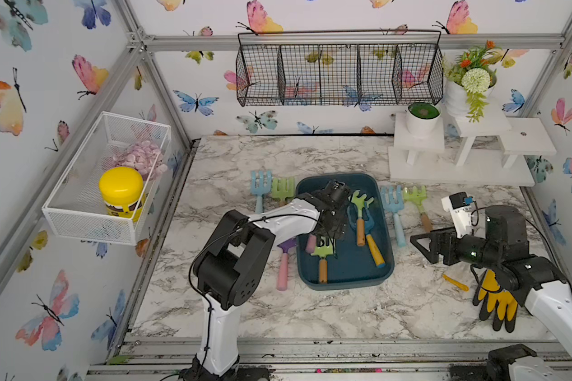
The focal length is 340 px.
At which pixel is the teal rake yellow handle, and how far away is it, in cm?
(379, 257), 92.7 cm
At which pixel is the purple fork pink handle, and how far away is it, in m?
(283, 271), 0.913 m
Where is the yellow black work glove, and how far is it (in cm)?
(490, 299), 86.1 cm
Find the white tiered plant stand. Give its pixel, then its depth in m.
(488, 151), 1.224 m
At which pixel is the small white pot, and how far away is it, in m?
(422, 118), 0.965 m
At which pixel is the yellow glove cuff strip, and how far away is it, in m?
(463, 286), 0.885 m
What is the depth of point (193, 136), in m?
1.255
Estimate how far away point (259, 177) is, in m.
1.126
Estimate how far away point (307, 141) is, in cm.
125.4
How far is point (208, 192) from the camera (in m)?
1.105
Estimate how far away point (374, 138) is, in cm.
124.5
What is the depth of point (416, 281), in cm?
91.1
